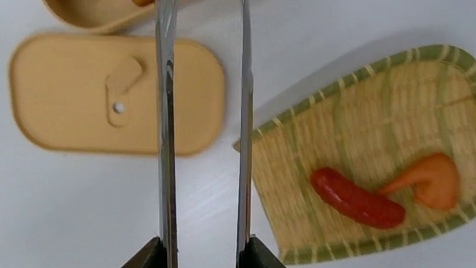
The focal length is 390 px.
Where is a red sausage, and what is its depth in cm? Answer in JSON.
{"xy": [365, 207], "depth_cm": 33.9}
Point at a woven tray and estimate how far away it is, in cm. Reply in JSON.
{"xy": [422, 101], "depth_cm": 33.2}
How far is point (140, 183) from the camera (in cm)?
37.0
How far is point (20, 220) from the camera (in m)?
0.383
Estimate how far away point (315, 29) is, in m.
0.327
